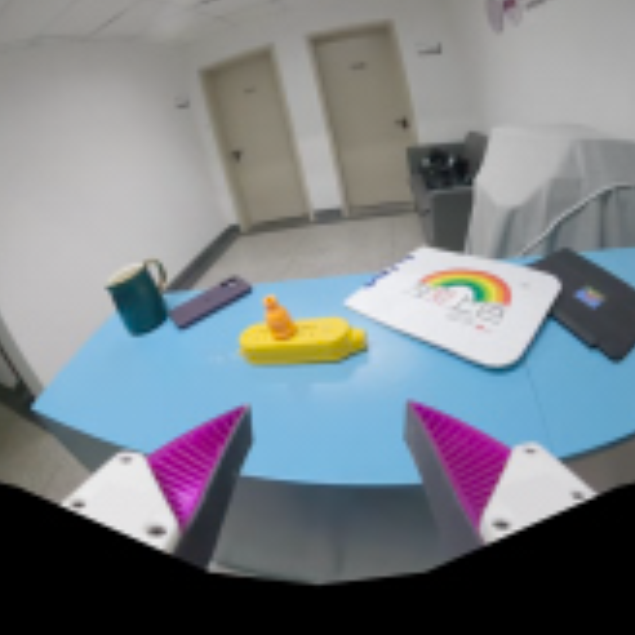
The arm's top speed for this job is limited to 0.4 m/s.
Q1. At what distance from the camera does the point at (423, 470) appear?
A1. I'd estimate 4.8 in.

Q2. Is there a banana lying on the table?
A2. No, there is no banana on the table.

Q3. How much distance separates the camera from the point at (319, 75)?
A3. Close to 109.3 in.

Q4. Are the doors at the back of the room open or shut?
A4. Both doors are shut.

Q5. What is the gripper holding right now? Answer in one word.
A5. Nothing

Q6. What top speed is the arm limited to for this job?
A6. 0.4 m/s

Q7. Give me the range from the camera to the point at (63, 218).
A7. Roughly 65.0 in from the viewpoint.

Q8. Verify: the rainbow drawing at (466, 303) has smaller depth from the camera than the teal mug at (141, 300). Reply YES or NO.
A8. YES

